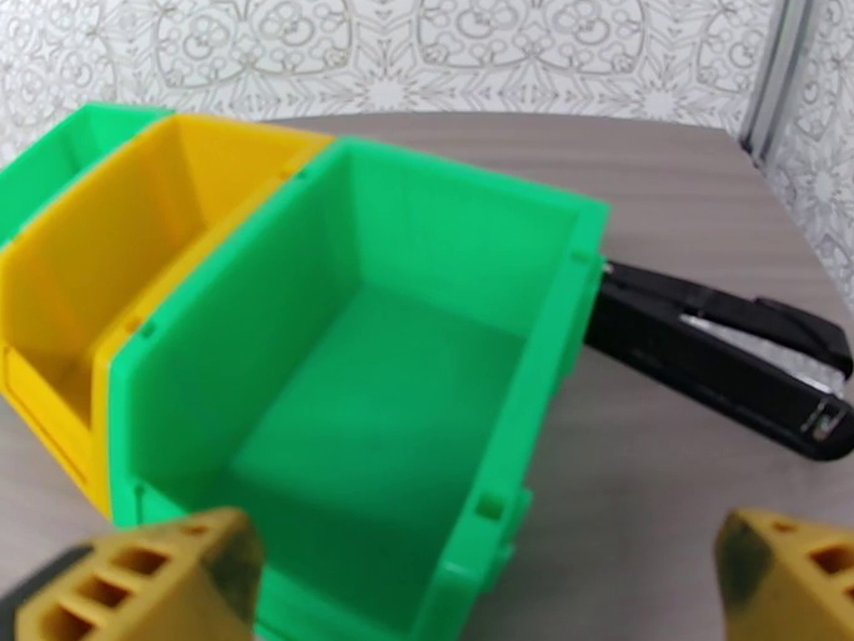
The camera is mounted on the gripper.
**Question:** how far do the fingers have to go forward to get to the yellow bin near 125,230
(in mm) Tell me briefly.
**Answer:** About 154 mm.

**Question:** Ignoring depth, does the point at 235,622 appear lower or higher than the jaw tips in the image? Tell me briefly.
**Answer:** The point at 235,622 is lower in the image.

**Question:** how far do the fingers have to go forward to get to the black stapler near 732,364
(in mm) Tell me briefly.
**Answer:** About 111 mm.

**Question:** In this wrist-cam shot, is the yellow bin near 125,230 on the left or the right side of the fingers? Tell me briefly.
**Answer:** Left, I think.

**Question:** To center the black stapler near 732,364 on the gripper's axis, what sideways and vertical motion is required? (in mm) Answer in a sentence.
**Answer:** Move 100 mm to the right and 37 mm down.

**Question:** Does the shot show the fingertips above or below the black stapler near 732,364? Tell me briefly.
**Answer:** The fingertips appear below the black stapler near 732,364 in the shot.

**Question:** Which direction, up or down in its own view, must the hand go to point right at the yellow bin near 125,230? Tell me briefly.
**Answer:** Looks like up.

